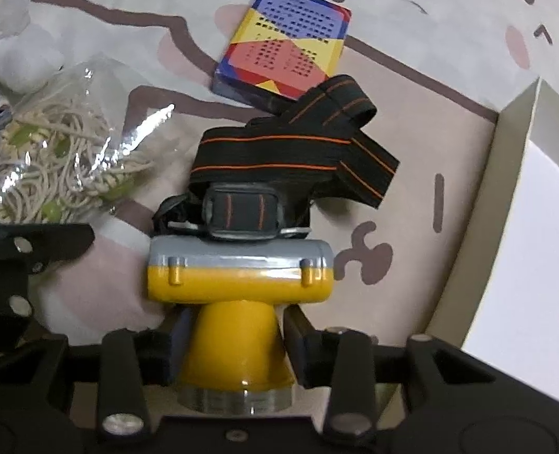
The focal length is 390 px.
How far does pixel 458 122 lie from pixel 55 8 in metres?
0.281

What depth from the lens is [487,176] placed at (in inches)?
8.62

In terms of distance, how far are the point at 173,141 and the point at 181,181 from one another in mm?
22

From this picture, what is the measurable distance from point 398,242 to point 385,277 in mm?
20

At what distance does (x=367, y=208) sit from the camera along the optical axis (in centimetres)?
20.4

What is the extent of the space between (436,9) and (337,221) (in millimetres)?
204

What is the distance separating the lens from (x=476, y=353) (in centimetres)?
19.8

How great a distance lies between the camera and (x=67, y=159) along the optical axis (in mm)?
154

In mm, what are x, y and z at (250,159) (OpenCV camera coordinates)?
(-11, -27, 155)

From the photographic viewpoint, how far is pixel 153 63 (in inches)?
7.80

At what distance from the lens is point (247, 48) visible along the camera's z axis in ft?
0.646

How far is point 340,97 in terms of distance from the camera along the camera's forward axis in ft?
0.587

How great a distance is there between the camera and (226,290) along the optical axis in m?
0.131

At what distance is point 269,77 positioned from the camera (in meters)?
0.194

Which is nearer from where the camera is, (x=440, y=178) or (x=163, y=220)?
(x=163, y=220)

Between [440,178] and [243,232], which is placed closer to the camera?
[243,232]

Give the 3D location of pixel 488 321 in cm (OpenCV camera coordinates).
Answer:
(12.6, 5.6, 20.4)

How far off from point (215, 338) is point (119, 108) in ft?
0.426

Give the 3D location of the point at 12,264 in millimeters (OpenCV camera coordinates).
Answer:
(-86, 13, 104)

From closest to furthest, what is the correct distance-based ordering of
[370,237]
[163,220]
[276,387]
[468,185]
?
[276,387] → [163,220] → [370,237] → [468,185]

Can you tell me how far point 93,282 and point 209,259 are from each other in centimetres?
7.1

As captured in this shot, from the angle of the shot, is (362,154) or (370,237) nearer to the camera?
(362,154)

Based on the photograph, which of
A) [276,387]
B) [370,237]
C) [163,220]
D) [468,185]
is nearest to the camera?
[276,387]
